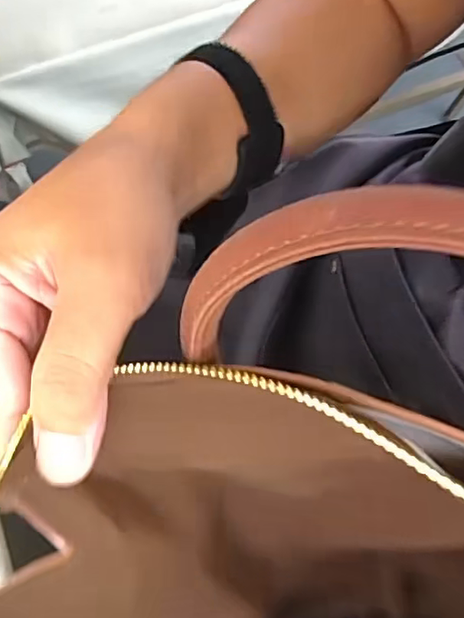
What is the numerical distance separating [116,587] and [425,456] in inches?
3.89

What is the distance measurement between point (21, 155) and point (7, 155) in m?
0.025

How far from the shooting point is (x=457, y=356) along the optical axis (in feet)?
1.006

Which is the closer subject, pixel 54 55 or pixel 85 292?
pixel 85 292

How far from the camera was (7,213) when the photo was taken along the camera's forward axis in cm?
17.6

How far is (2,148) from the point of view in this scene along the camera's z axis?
0.700m

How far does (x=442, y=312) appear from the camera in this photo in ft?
1.010

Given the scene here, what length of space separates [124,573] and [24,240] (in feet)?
0.352

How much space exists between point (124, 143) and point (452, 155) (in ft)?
0.774

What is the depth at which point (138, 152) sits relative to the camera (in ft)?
0.629

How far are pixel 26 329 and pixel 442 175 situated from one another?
0.927ft

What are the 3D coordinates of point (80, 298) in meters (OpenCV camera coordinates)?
(-0.045, -0.004, 0.155)

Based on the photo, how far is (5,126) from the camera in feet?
2.203

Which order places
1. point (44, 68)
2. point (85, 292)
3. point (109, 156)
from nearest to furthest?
point (85, 292) → point (109, 156) → point (44, 68)

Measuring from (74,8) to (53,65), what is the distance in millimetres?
103

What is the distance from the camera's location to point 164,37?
0.664m

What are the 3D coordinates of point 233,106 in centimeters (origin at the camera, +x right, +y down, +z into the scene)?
(-0.2, -9.1, 24.4)

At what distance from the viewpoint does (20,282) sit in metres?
0.166

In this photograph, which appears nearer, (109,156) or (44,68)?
(109,156)

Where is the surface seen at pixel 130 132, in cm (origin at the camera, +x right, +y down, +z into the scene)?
(-4.0, -6.7, 20.0)

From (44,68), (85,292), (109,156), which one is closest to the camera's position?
(85,292)

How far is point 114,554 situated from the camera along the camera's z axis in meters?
0.165
